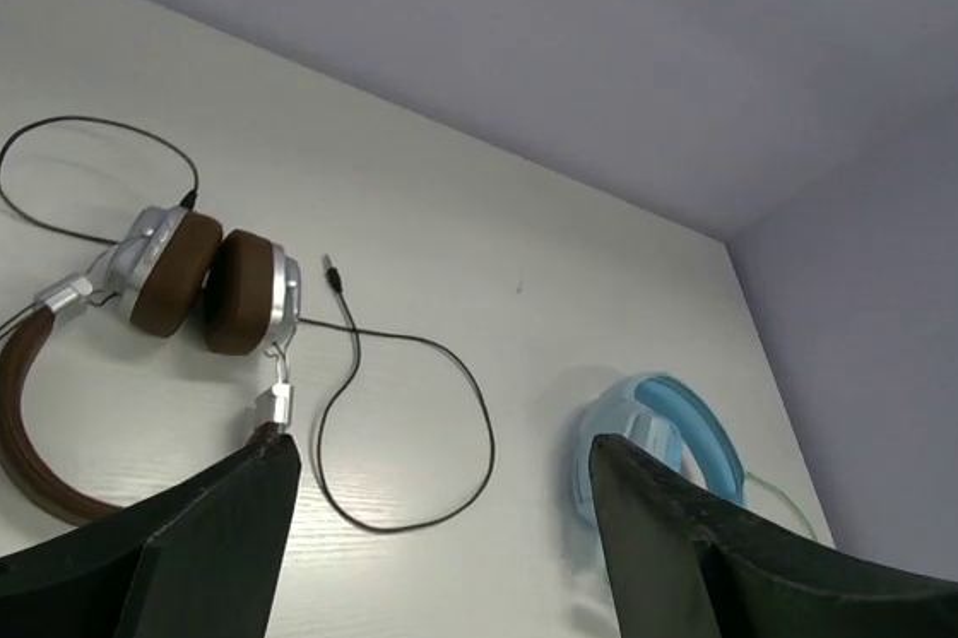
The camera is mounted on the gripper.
### If the robot picked up the light blue headphones @ (630, 413) and set it down at the brown headband @ (19, 457), would the object move farther from the camera or closer to the camera? Answer in JSON.
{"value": "closer"}

### If the brown headband @ (19, 457) stays put, which way does the light blue headphones @ (630, 413) go to reach it, right or left? Answer in JSON.
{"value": "left"}

